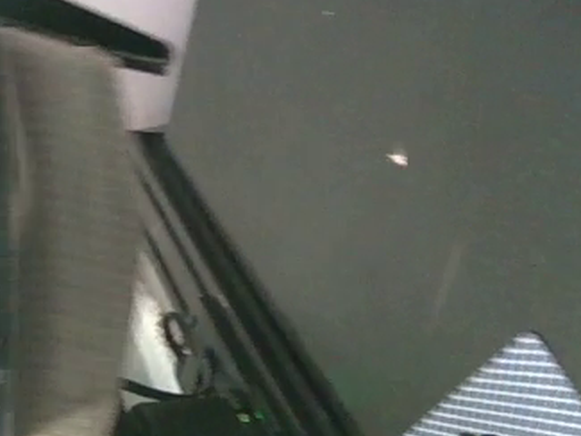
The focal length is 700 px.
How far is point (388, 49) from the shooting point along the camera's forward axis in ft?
0.994

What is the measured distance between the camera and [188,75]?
0.491 metres

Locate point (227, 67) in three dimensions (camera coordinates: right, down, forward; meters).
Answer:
(-0.040, -0.094, 0.436)

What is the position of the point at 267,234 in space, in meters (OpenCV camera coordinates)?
(-0.014, 0.009, 0.389)

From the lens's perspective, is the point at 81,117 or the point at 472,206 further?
the point at 472,206

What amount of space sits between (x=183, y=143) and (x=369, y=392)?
0.252 meters

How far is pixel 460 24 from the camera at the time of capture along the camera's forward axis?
0.268 meters

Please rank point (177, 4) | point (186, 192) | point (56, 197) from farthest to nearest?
point (177, 4) → point (186, 192) → point (56, 197)

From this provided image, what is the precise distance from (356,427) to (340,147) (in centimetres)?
12.6

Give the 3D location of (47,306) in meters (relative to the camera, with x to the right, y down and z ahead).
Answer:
(-0.033, 0.012, 0.091)

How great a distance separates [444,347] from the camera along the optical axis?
271mm

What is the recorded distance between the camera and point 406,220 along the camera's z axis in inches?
11.44

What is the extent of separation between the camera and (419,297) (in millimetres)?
283

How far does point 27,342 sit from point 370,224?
0.757ft

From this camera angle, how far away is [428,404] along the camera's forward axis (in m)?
0.278

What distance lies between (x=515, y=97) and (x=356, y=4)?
0.345 feet

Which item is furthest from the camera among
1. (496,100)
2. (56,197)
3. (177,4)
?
(177,4)

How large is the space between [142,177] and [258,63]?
7.73 inches

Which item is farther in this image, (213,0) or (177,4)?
(177,4)

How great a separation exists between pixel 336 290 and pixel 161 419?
0.109 meters

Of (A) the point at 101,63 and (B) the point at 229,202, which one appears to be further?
(B) the point at 229,202

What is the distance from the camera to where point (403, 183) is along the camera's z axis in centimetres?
29.3

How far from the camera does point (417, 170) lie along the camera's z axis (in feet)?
0.938
